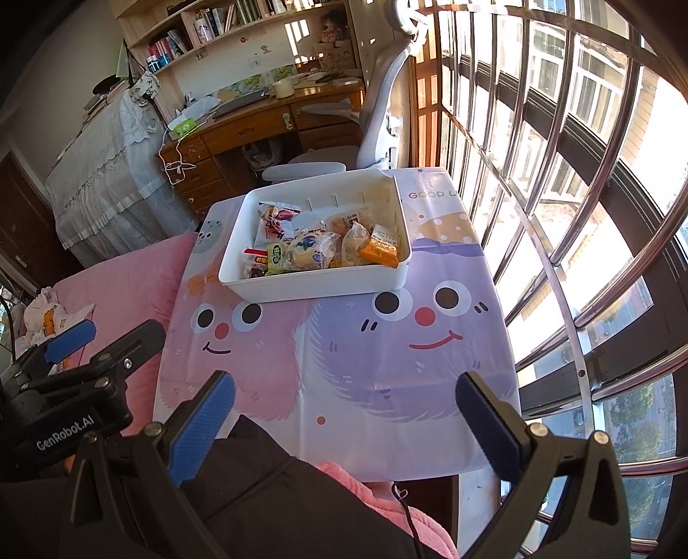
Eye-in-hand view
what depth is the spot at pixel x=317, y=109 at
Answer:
Relative to the camera, the spot at pixel x=317, y=109 sits at a depth of 928 mm.
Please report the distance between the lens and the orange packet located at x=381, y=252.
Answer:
The orange packet located at x=381, y=252 appears at a camera distance of 353 mm.
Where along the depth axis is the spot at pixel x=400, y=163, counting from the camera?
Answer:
The distance from the camera to the spot at pixel x=400, y=163 is 1014 mm.
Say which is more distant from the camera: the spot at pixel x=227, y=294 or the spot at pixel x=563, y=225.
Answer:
Comparing the spot at pixel x=563, y=225 and the spot at pixel x=227, y=294, the more distant object is the spot at pixel x=227, y=294.
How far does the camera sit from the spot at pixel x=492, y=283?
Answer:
In this image, the depth of the spot at pixel x=492, y=283 is roughly 406 mm.
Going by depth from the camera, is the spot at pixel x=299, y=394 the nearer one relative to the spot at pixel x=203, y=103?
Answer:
Yes.
